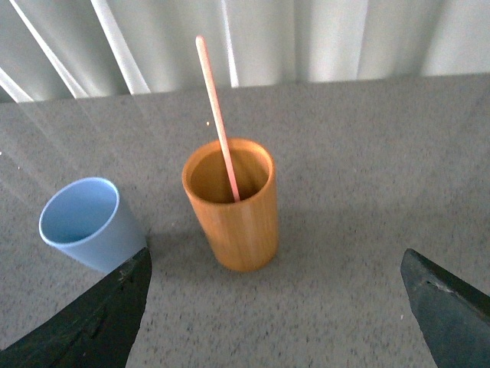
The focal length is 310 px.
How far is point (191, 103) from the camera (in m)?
0.544
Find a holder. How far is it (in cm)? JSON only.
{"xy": [233, 207], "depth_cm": 23.7}
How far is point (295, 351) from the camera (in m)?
0.286
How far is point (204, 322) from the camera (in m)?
0.311
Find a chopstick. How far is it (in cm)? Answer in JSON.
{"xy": [217, 118], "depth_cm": 26.4}
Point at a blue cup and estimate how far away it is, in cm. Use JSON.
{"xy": [88, 223], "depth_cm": 33.7}
